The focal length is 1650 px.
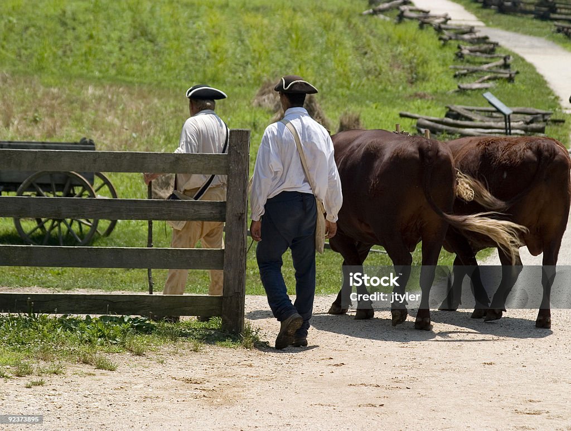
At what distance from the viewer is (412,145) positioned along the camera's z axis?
14.9m

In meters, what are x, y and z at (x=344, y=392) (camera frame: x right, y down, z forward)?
(0.38, 1.12, 10.42)

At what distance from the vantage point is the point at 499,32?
75.0 metres

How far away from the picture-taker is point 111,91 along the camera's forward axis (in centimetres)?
4353

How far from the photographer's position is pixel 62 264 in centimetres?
1262

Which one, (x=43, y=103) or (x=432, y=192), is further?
(x=43, y=103)

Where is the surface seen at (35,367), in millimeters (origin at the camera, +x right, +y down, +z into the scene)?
(-1611, 983, 10625)

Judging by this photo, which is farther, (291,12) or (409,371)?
(291,12)

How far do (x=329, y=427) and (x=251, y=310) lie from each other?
809 cm

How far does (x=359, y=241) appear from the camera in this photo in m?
16.7

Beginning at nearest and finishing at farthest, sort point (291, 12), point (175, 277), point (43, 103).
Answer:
point (175, 277) < point (43, 103) < point (291, 12)

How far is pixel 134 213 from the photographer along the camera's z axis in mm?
12703

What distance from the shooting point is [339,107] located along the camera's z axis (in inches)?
1745

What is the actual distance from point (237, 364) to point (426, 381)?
1.42 metres

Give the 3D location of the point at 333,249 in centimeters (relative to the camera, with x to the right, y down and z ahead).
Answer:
(51, 36, 1723)

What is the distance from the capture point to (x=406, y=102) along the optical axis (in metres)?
47.5

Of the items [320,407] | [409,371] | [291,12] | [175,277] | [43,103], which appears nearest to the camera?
[320,407]

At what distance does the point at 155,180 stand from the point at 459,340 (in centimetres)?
1577

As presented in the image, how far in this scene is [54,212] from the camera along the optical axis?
12.7 meters

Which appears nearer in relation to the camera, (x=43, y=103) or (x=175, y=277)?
(x=175, y=277)

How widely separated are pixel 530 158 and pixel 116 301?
4582 mm

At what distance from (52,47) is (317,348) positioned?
40041 millimetres

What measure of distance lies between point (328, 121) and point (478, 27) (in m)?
39.8
